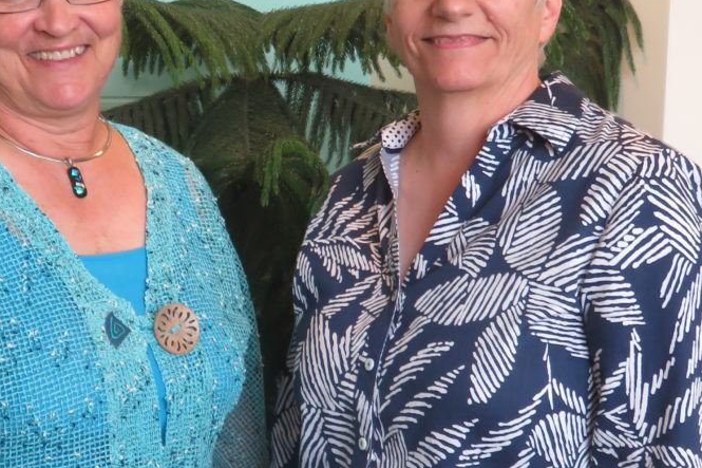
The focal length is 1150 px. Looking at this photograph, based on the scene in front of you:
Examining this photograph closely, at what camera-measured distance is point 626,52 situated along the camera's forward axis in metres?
1.93

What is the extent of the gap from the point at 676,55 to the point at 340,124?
0.54 m

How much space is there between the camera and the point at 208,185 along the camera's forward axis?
5.03 feet

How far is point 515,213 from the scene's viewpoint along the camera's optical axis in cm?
115

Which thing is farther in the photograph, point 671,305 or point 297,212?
point 297,212

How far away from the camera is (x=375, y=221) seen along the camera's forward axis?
4.30 ft

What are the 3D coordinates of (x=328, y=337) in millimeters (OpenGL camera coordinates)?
(-24, -112, -1249)

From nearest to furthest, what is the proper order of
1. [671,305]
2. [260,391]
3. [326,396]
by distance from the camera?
[671,305] < [326,396] < [260,391]

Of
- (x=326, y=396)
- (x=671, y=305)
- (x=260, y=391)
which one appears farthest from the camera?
(x=260, y=391)

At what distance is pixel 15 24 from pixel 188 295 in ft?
1.17

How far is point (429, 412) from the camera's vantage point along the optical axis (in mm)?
1134

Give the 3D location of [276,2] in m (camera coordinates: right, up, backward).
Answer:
(-0.16, 0.49, -2.44)

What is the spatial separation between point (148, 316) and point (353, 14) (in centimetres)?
69

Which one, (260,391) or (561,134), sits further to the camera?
(260,391)

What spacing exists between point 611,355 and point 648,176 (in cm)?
17

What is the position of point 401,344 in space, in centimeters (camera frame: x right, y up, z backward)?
(5, -11, -117)

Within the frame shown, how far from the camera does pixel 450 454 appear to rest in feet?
3.68

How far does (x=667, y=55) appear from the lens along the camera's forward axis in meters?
1.88

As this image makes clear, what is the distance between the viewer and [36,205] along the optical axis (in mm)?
1228

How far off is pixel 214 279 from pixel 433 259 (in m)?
0.32

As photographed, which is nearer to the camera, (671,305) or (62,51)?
(671,305)

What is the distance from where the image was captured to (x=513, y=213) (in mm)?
1149

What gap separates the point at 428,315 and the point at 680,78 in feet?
3.04
